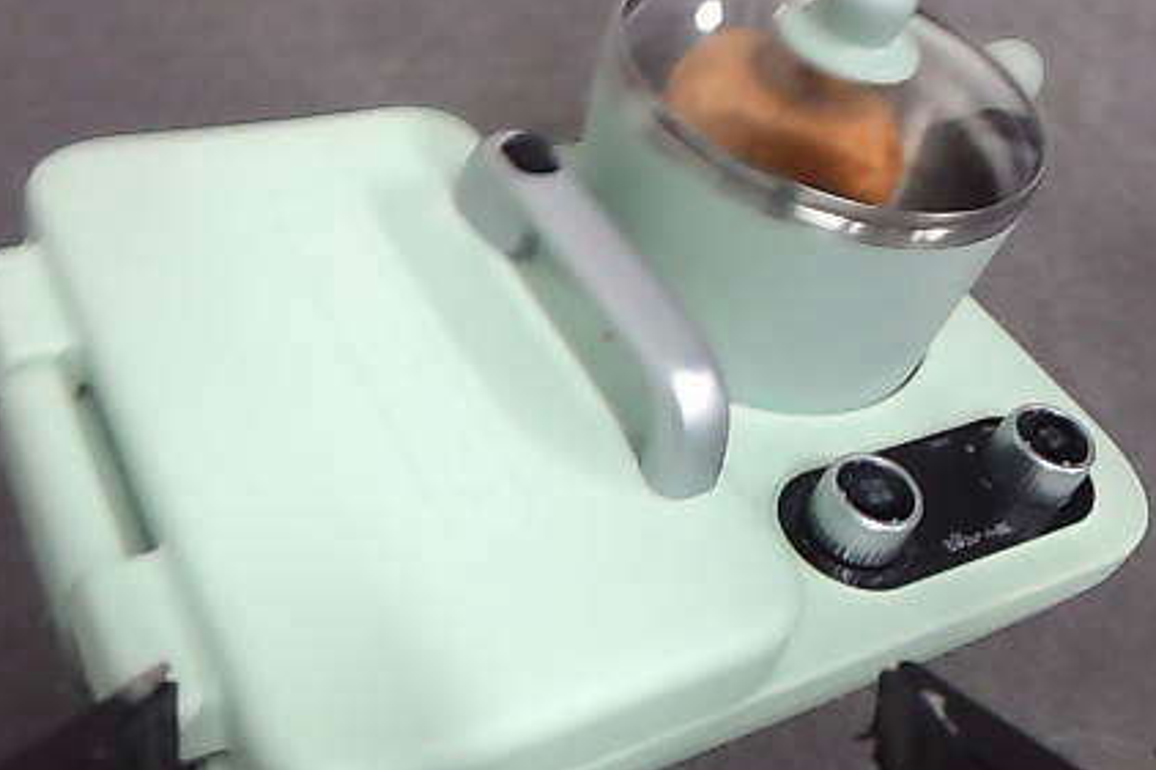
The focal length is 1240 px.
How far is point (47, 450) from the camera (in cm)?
34.9
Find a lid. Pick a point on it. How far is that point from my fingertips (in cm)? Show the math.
Where the fingertips would meet: at (541, 708), depth ~ 12.3 cm
Lid: at (828, 105), depth ~ 42.6 cm
Forward = object depth - fingertip depth = 42.6 - 12.3 = 30.3 cm
Right of the fingertips ~ 10.1 cm
Down from the fingertips ~ -13.4 cm
Total distance = sqrt(forward**2 + right**2 + down**2) = sqrt(30.3**2 + 10.1**2 + (-13.4)**2) = 34.6 cm
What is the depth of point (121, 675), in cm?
30.2
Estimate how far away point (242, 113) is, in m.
0.592
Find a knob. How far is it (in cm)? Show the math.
Pixel: (867, 505)
Edges: (817, 480), (908, 537)
Size in the image = sqrt((908 - 817)**2 + (537 - 480)**2) = 107 px
Actual size ~ 3.3 cm
Depth = focal length * actual size / size in the image = 1240 * 3.3 / 107 = 38.2 cm
